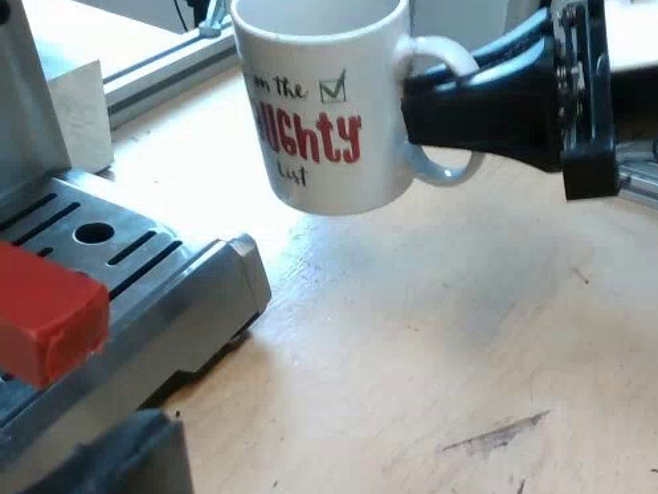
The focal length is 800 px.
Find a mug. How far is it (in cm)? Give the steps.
Pixel: (327, 49)
Opposite edges: (254, 107), (470, 55)
Apparent size = √((470 - 254)² + (107 - 55)²) = 222 px
Physical size ≈ 10.2 cm
Distance = focal length × physical size / apparent size = 800 × 10.2 / 222 = 36.8 cm
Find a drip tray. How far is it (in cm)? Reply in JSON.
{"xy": [187, 293], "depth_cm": 38.9}
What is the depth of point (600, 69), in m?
0.315
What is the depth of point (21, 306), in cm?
16.3
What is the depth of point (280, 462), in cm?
38.2
